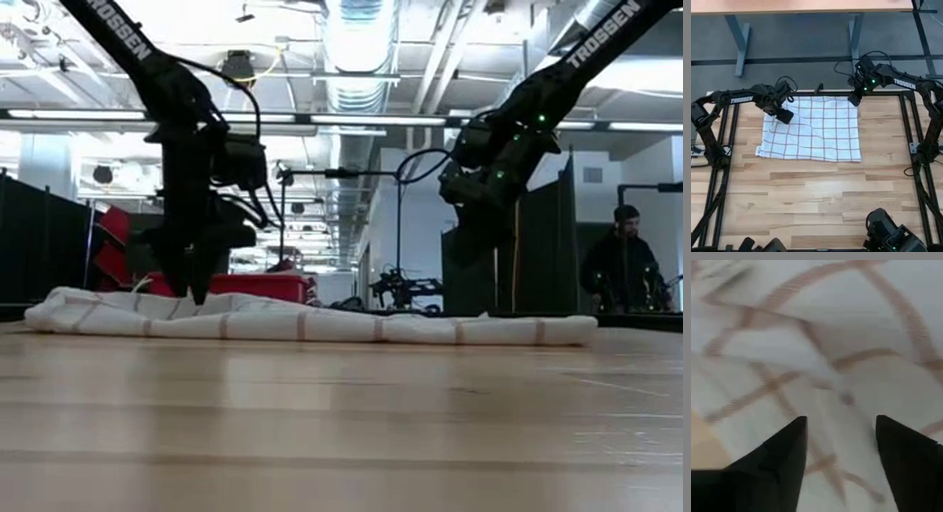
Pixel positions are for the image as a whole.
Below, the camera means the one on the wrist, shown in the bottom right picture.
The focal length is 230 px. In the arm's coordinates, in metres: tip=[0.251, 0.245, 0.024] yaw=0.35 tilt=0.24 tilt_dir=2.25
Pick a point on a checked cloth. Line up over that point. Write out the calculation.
Checked cloth: at (878, 343)
Where the gripper would land: (844, 414)
Offset right in the picture: about 0.020 m
Offset up in the picture: about 0.042 m
Picture right, in the arm's axes = (cos(yaw), sin(yaw)) = (cos(0.35), sin(0.35)) = (0.939, 0.343)
Picture up, in the arm's axes = (-sin(yaw), cos(yaw)) = (-0.343, 0.939)
Move = offset right * picture right + offset up * picture up = 0.020 * (0.939, 0.343) + 0.042 * (-0.343, 0.939) = (0.004, 0.046) m
Target = tip + move = (0.251, 0.245) + (0.004, 0.046) = (0.255, 0.291) m
Length of the move = sqrt(0.004^2 + 0.046^2) = 0.046 m
Lined up before the move (within 0.02 m)? 0.046 >= 0.02, so no
